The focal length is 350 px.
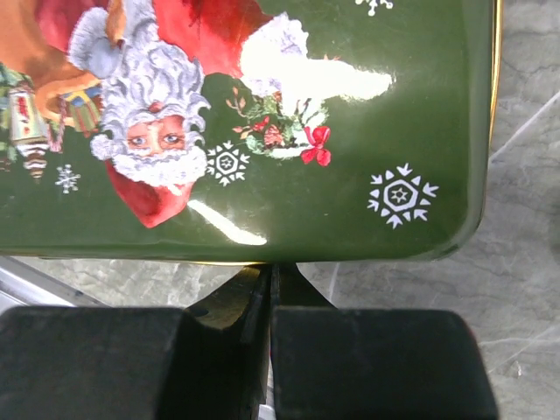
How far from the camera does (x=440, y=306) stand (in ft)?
0.514

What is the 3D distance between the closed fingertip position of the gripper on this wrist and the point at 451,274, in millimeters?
79

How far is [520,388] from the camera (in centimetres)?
15.6

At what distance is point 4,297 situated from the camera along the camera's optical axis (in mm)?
233

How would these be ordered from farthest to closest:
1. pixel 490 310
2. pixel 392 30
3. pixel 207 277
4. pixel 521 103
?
pixel 207 277 > pixel 490 310 > pixel 521 103 > pixel 392 30

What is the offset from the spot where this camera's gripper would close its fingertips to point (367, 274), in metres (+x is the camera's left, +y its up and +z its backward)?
(-0.043, -0.013, -0.012)

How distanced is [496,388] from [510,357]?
0.018 m

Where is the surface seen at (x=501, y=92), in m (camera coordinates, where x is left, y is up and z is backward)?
(-0.081, 0.044, -0.129)

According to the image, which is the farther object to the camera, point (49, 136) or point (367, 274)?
point (367, 274)

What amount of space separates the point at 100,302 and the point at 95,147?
14.7cm

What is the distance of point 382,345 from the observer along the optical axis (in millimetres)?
32

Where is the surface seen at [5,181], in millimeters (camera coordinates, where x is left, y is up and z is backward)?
(93, 9, -113)

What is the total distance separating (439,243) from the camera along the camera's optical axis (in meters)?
0.094

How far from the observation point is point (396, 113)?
3.38 inches

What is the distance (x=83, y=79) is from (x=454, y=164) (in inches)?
4.16

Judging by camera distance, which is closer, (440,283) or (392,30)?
(392,30)

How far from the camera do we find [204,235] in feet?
0.334

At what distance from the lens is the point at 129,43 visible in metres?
0.093

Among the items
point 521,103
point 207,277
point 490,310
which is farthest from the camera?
point 207,277

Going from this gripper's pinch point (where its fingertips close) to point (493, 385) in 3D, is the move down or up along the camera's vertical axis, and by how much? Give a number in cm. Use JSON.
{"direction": "down", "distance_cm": 6.5}

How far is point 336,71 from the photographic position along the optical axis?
8.5 cm

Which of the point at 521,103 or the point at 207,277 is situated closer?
the point at 521,103

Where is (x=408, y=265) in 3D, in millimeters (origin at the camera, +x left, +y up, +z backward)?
(-55, -26, -155)

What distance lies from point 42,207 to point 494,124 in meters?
0.165

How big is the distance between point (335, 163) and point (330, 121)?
0.011 meters

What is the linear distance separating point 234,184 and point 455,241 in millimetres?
63

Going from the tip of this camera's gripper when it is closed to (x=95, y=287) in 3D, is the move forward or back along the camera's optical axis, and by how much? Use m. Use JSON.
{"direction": "forward", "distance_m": 0.061}
